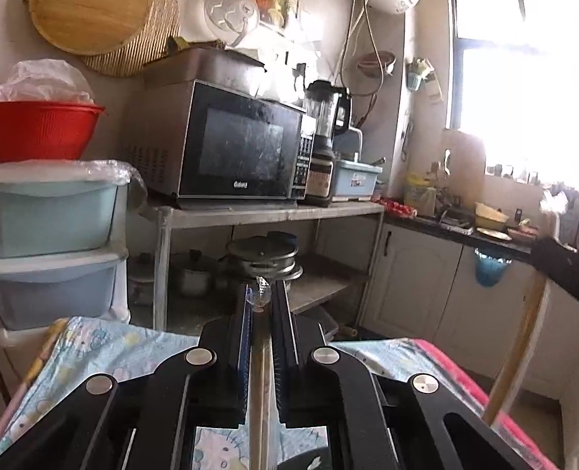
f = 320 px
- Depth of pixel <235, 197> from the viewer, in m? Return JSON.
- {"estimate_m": 0.77}
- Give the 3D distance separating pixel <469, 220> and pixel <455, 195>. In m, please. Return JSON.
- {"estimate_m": 0.20}
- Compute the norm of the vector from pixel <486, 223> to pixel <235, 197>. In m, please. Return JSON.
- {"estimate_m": 1.37}
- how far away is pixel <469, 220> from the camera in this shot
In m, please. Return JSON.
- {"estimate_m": 1.59}
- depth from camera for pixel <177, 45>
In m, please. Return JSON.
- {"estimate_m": 0.62}
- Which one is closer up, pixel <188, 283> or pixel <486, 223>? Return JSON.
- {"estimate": "pixel <188, 283>"}
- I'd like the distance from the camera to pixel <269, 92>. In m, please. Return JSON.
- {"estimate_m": 1.24}
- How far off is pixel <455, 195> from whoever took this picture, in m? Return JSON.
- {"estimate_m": 1.72}
